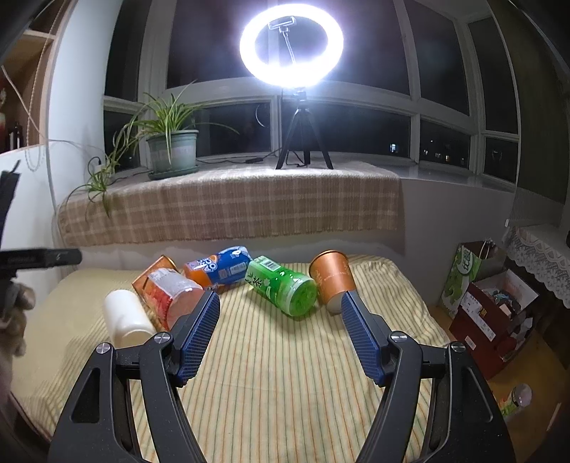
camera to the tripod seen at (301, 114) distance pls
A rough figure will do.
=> 18 in
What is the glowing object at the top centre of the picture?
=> A ring light
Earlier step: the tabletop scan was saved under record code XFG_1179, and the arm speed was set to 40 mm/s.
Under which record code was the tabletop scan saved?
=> XFG_1179
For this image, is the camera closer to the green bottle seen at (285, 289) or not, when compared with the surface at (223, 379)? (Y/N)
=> N
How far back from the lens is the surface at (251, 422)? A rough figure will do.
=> 7 in
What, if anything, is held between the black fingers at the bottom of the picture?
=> Nothing
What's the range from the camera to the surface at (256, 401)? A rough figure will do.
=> 8 in
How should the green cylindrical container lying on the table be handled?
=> Grip it gently around its sides and lift it slowly so that it does not roll away.
